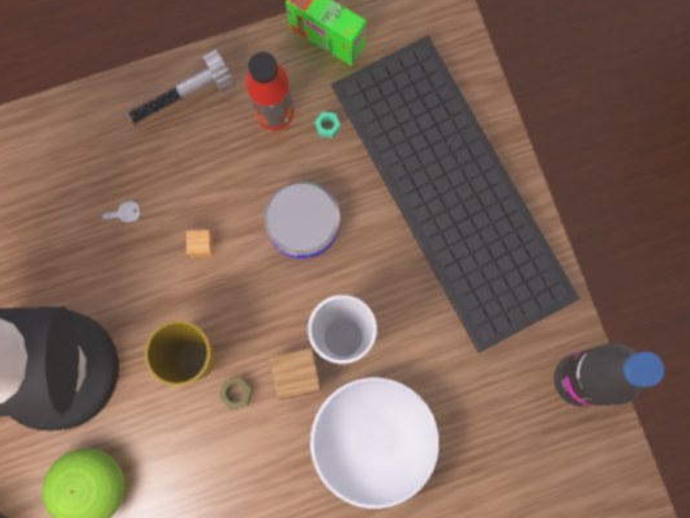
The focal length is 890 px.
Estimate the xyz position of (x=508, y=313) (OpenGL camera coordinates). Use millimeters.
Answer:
(183, -62, -998)

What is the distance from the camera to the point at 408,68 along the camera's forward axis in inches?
41.41

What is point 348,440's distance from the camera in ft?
3.241

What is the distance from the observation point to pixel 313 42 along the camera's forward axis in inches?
42.18

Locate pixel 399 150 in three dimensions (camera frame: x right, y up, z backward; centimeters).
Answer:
(6.3, 12.5, -103.1)

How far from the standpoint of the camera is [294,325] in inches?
39.94

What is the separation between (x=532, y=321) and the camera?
3.277ft

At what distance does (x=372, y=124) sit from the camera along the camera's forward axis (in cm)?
103.7

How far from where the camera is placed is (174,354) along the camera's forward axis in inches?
39.12

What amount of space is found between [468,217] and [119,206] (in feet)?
1.328

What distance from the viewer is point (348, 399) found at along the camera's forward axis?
98.2cm

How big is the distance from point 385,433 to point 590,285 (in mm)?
1092

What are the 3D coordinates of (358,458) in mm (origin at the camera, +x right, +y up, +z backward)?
(14, -221, -984)

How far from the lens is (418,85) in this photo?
1045 mm
